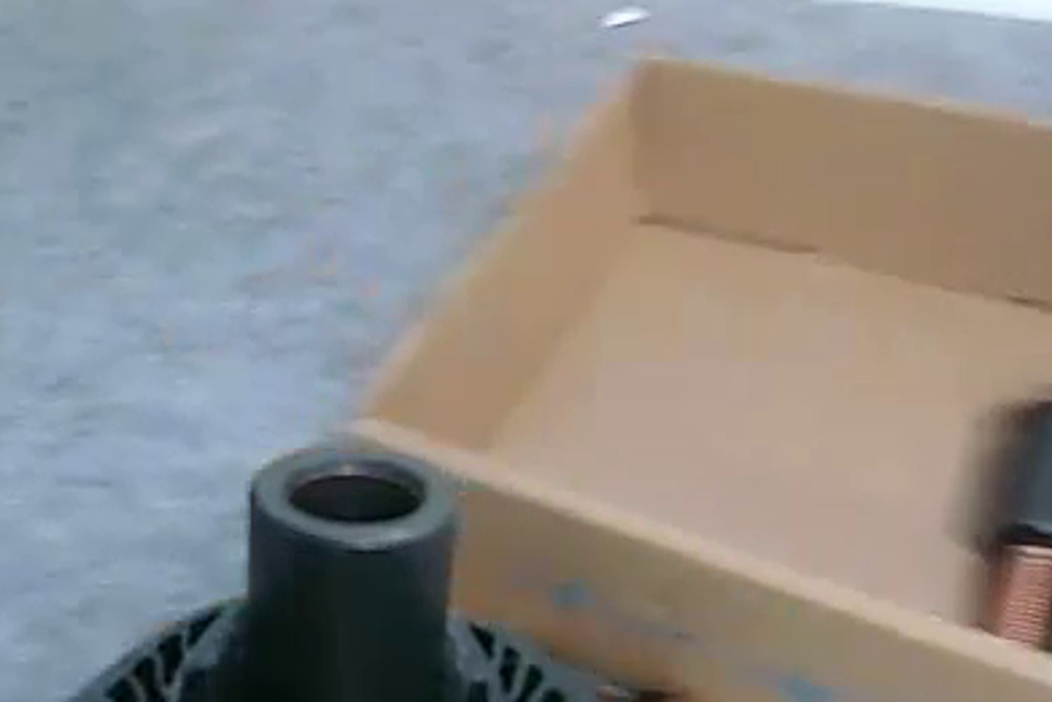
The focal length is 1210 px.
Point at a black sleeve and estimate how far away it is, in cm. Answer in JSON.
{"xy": [333, 627], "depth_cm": 10.6}
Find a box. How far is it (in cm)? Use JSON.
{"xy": [786, 662], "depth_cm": 20.9}
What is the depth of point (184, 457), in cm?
30.8
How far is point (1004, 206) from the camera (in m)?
0.29
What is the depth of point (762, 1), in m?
0.44
